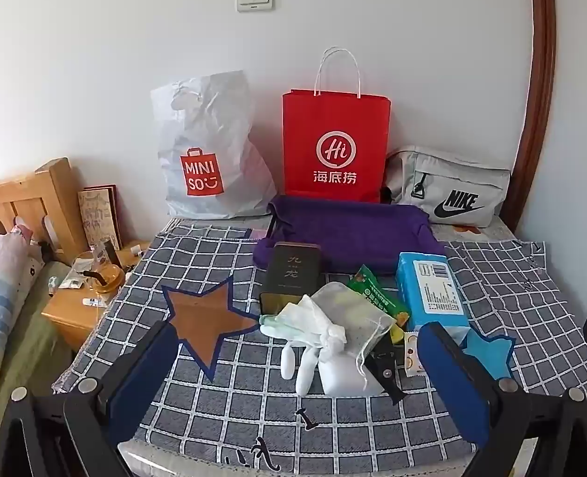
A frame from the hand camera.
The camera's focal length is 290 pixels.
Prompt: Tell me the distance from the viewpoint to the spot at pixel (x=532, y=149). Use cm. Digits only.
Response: 60.5

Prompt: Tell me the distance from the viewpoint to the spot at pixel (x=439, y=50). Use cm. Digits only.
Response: 53.9

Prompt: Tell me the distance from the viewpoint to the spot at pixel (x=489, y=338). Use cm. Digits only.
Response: 35.8

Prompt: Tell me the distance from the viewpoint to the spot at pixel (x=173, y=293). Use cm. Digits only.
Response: 44.4

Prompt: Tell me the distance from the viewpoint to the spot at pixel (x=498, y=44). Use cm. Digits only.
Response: 49.5

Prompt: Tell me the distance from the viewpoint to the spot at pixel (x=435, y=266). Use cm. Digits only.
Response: 42.7

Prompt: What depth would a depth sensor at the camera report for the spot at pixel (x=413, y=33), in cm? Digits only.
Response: 52.3

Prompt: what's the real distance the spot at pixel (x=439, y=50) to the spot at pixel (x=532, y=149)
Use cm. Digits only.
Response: 41.0

